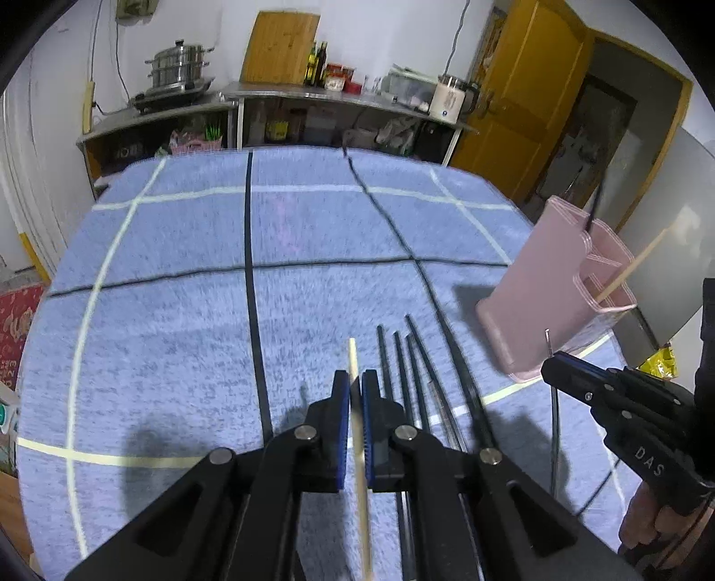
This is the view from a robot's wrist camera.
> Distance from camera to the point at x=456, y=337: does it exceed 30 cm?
No
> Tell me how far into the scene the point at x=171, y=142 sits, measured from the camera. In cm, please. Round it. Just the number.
79
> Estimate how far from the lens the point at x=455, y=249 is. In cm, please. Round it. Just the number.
32
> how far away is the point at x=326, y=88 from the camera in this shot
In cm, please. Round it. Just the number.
103
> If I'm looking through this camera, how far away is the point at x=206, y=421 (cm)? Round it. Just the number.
15
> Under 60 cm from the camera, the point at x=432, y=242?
Yes
